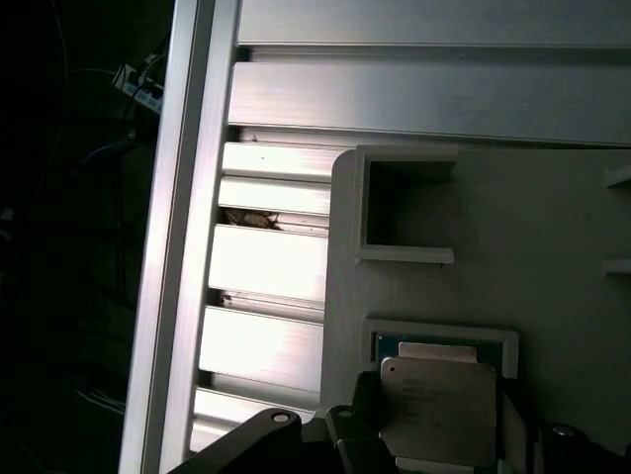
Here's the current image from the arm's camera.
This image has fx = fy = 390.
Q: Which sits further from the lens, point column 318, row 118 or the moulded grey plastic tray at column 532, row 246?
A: Point column 318, row 118
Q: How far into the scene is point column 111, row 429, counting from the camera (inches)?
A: Roughly 37.1 in
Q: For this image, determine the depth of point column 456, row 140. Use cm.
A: Roughly 16.3 cm
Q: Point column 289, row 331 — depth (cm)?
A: Roughly 17.2 cm
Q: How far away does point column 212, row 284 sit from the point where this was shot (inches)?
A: Roughly 7.2 in
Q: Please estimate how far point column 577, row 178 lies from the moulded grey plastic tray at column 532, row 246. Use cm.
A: Roughly 2.9 cm
